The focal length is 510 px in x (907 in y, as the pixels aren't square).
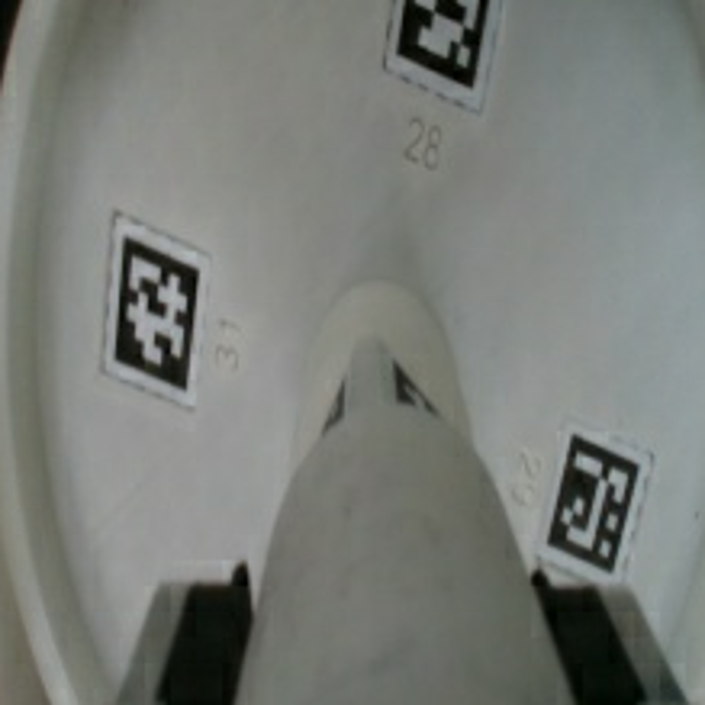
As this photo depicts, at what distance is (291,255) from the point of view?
0.437ft

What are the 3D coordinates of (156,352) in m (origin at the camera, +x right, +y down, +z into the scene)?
(-0.053, 0.000, 0.138)

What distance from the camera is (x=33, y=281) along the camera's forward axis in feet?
0.435

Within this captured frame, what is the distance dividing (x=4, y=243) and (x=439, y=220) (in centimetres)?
10.6

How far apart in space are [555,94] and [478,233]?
1.03 inches

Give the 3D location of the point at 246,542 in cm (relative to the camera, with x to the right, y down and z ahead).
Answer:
(-3.0, 3.1, 14.6)

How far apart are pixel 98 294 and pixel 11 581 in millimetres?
49

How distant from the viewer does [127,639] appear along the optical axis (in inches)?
5.94

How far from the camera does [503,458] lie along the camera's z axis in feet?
0.460

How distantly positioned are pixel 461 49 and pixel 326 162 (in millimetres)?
37

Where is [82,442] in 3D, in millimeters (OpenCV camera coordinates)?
(-75, 14, 142)

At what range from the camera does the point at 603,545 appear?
0.143 m

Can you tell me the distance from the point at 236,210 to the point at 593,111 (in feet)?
0.298

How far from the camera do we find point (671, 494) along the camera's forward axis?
14.0cm

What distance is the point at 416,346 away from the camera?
129 mm

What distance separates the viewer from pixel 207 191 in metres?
0.131

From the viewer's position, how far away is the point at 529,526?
0.469 ft

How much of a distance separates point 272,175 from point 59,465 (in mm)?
75
